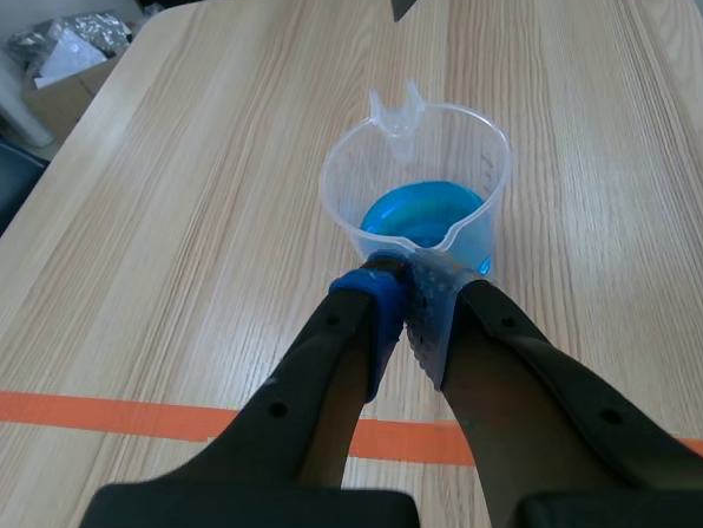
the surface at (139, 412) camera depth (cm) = 28.6
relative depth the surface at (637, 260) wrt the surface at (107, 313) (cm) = -8.2
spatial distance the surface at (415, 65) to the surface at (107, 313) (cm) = 33.1
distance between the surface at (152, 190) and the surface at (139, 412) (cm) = 20.8
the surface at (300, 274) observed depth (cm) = 31.8
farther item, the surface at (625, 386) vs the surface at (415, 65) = surface at (415, 65)
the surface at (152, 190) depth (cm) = 41.6
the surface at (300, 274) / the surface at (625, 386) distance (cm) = 20.3
